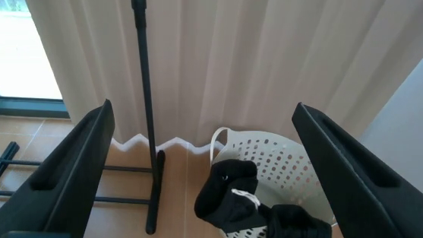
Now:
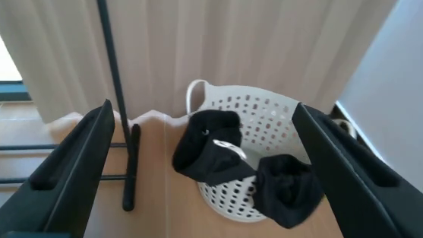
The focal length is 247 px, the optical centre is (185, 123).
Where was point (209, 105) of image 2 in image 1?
[230, 147]
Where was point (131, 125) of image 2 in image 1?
[157, 151]
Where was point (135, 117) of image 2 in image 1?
[161, 143]
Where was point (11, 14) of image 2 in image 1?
[64, 56]
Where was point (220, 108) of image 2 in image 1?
[240, 149]
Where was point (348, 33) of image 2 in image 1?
[367, 85]
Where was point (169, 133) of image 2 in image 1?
[191, 161]
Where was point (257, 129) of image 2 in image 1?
[274, 169]
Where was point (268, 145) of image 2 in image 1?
[282, 184]
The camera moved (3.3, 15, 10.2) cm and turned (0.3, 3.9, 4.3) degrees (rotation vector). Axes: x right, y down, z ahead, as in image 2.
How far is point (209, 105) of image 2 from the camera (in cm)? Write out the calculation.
Match in image 1: (230, 147)
Lens distortion: small
Corrected for the turn = (230, 147) rotated by (-0.3, -3.9, -4.3) degrees = (215, 145)
Parallax in y = 145 - 105 = 40 px
Pixels from centre = 145 - 123 = 22 px
Depth = (focal length · move down - pixels from centre · move ahead) / parallax = (247 · 15 - 22 · 10.2) / 40 = (3705 - 224.4) / 40 = 3480.6 / 40 = 87.0 cm
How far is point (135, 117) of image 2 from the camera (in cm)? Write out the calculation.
Match in image 1: (161, 143)
Lens distortion: small
Corrected for the turn = (161, 143) rotated by (-0.3, -3.9, -4.3) degrees = (146, 147)
Parallax in y = 147 - 117 = 30 px
Pixels from centre = 147 - 123 = 24 px
Depth = (focal length · move down - pixels from centre · move ahead) / parallax = (247 · 15 - 24 · 10.2) / 30 = (3705 - 244.8) / 30 = 3460.2 / 30 = 115.3 cm
